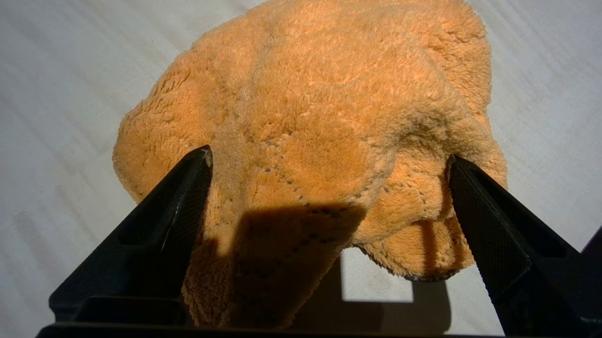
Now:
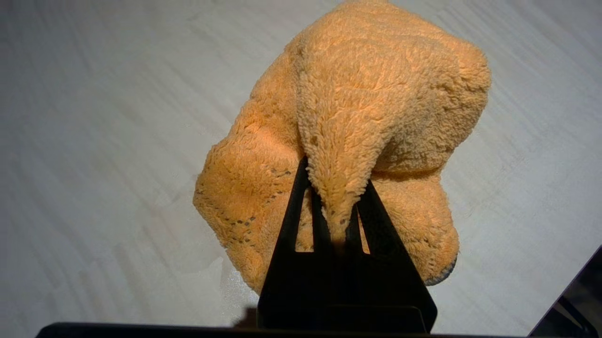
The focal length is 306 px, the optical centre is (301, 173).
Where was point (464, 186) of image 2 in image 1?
hidden
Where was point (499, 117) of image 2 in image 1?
[516, 48]
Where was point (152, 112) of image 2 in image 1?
[63, 31]
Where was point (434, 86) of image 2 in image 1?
moved
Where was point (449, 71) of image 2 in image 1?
moved
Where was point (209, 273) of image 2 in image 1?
hidden
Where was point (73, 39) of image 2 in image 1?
out of view
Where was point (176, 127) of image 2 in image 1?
[100, 53]
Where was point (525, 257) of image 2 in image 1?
[540, 214]
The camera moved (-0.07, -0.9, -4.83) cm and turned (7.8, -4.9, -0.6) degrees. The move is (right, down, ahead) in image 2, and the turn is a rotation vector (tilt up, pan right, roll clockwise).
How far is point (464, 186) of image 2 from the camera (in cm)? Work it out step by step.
Same point in image 1: hidden, so can't triangulate
Depth by eye: about 22.2 cm
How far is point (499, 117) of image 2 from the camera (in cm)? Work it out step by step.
Same point in image 1: (516, 48)
Lens distortion: small
Without the rotation = (516, 48) rotated by (-7.8, 4.9, 0.6) degrees = (548, 90)
Disparity in x = 548 - 499 = 49 px
Pixels from centre = 548 - 301 = 247 px
Depth = (focal length * move right - pixels from centre * move ahead) / disparity = (306 * (-0.07) - 247 * (-4.83)) / 49 = (-21.42 - (-1193.01)) / 49 = 1171.59 / 49 = 23.9 cm
